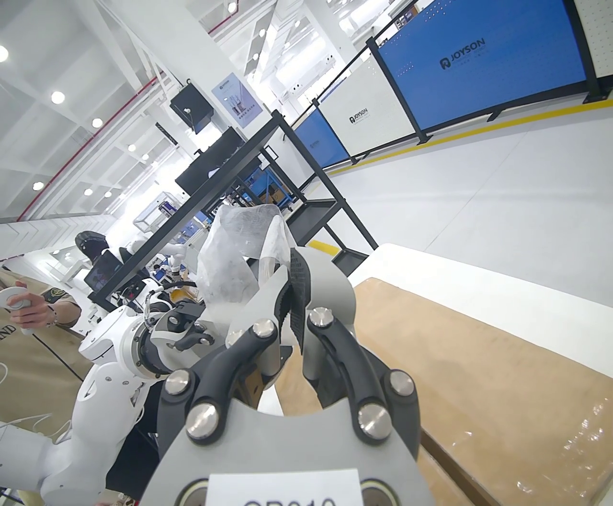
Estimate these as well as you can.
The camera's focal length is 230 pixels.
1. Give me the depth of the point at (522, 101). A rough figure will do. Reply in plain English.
Looks like 5ft.
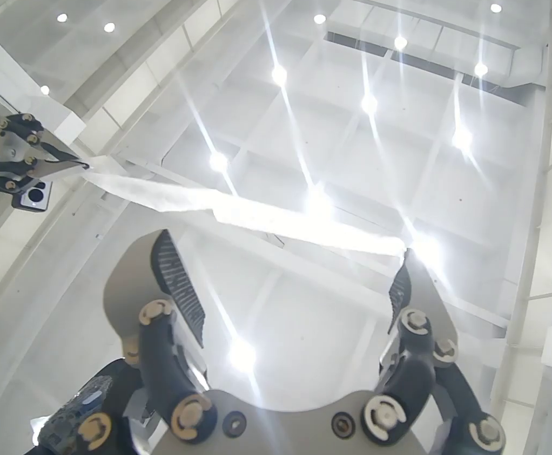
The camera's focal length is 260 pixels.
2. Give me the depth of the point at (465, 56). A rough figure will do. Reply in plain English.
Looks like 24ft.
